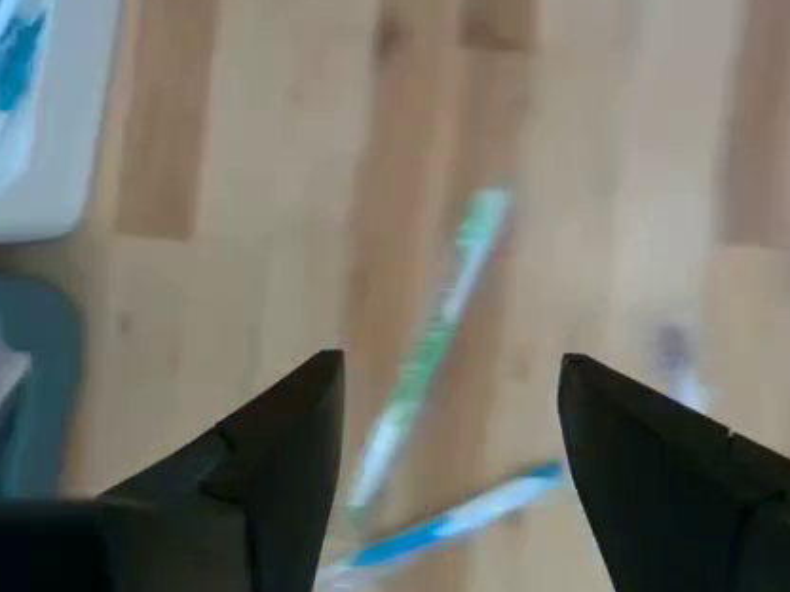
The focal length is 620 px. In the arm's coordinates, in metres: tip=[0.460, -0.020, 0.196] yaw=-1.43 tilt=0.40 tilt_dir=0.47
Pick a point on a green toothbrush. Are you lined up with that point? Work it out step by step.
Green toothbrush: at (433, 338)
Where the gripper would land: (470, 319)
Error right in the image ≈ -0.019 m
Error up in the image ≈ -0.009 m
Image right, in the arm's axes = (cos(yaw), sin(yaw)) = (cos(-1.43), sin(-1.43)) = (0.140, -0.990)
Image up, in the arm's axes = (-sin(yaw), cos(yaw)) = (0.990, 0.140)
Move = error right · image right + error up · image up = -0.019 · (0.140, -0.990) + (-0.009) · (0.990, 0.140) = (-0.012, 0.018) m
Target = tip + move = (0.460, -0.020) + (-0.012, 0.018) = (0.448, -0.002) m
Length of the move = √((-0.012)² + 0.018²) = 0.022 m
Lined up (within 0.02 m)? 0.022 ≥ 0.02, so no
